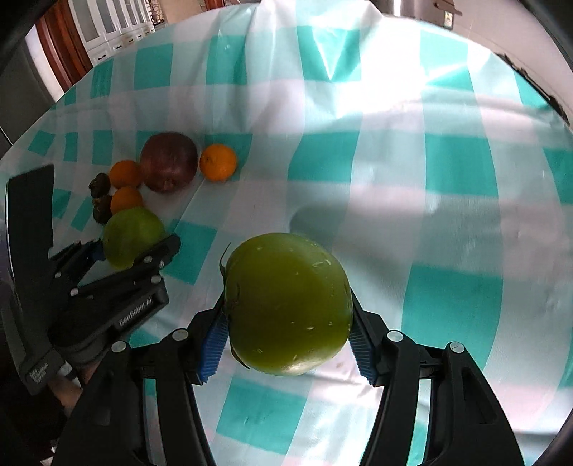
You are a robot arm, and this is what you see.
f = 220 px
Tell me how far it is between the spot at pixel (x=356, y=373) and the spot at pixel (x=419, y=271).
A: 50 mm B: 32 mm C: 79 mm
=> C: 79 mm
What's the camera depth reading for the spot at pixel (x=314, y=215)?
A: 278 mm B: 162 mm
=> B: 162 mm
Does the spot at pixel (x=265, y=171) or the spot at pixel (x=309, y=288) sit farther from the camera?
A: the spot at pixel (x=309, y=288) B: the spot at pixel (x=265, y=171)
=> B: the spot at pixel (x=265, y=171)
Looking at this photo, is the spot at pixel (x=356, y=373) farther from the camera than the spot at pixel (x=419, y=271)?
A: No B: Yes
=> B: Yes
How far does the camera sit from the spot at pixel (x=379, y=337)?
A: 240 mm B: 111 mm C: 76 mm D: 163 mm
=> C: 76 mm
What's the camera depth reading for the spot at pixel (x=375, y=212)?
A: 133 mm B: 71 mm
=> A: 133 mm
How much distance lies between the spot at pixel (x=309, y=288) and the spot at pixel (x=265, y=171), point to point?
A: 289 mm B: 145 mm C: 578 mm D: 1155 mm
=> B: 145 mm
